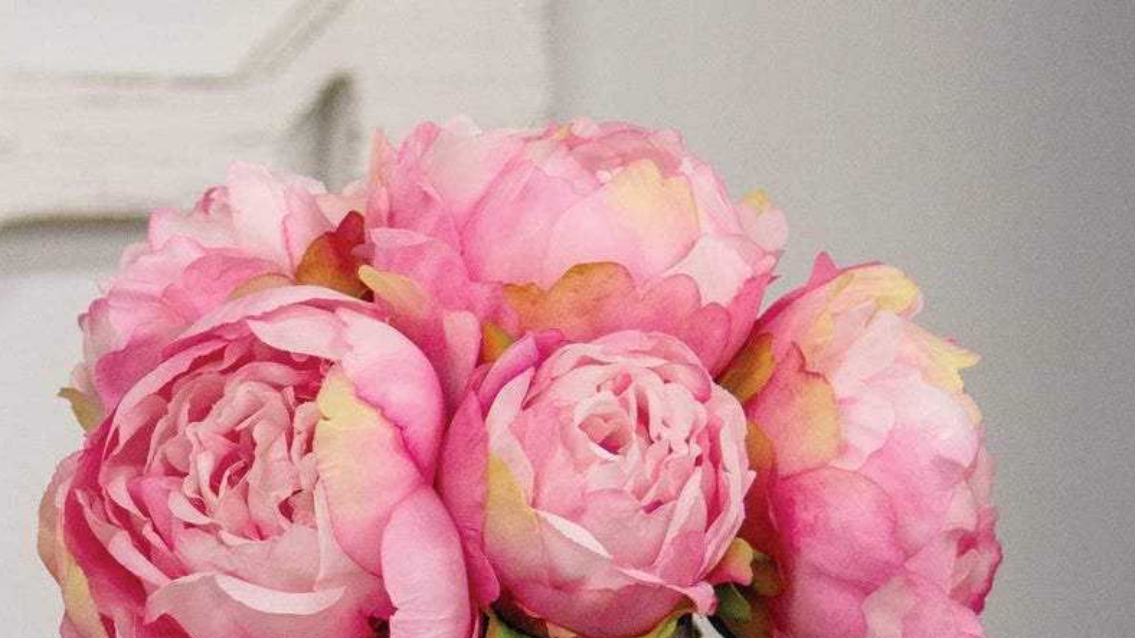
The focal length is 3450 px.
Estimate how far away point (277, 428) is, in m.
0.79
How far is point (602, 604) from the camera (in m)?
0.79
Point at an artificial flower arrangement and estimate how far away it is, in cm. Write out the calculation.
Pixel: (514, 486)
Edges: (72, 454), (990, 532)
Size in pixels = √((990 − 72)² + (532 − 454)²) = 921 px
Actual size ≈ 21.6 cm
Depth = focal length × actual size ÷ size in pixels = 3450 × 21.6 ÷ 921 = 80.9 cm
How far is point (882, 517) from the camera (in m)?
0.80
